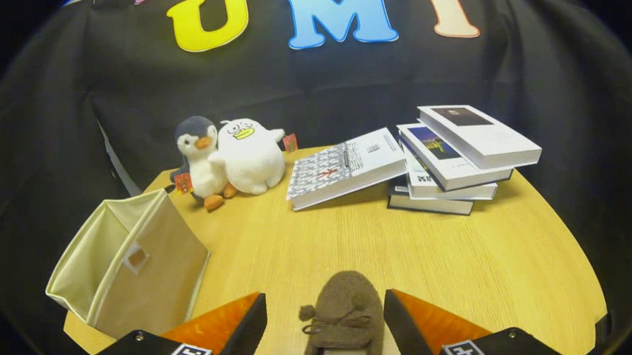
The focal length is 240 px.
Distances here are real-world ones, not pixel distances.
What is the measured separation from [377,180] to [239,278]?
0.321 metres

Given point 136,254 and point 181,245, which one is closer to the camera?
point 136,254

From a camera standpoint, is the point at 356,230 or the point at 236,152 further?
the point at 236,152

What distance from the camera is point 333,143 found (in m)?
0.880

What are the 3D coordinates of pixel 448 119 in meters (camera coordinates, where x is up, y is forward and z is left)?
(0.158, 0.478, -0.296)

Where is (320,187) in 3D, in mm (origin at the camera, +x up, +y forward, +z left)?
(-22, 459, -9)

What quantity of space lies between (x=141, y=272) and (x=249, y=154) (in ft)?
1.189

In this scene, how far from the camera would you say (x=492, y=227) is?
0.350 meters

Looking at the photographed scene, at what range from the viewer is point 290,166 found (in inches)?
25.52

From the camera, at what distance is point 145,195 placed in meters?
0.322

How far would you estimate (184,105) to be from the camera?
791mm

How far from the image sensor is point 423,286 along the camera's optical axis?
291mm

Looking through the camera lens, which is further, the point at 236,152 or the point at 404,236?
the point at 236,152

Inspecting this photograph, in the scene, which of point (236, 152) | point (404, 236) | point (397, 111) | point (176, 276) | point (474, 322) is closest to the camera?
point (474, 322)

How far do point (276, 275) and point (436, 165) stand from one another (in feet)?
1.133

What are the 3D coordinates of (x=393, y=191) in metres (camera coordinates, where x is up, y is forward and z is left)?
(-0.028, 0.435, -0.145)

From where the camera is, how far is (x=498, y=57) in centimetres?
59.1

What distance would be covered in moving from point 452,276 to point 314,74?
2.464 feet

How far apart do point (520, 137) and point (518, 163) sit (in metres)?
0.084

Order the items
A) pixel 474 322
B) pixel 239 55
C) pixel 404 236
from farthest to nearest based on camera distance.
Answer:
1. pixel 239 55
2. pixel 404 236
3. pixel 474 322

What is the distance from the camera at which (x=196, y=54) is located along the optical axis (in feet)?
2.247

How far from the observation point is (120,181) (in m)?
0.928

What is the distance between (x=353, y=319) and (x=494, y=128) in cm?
50.2
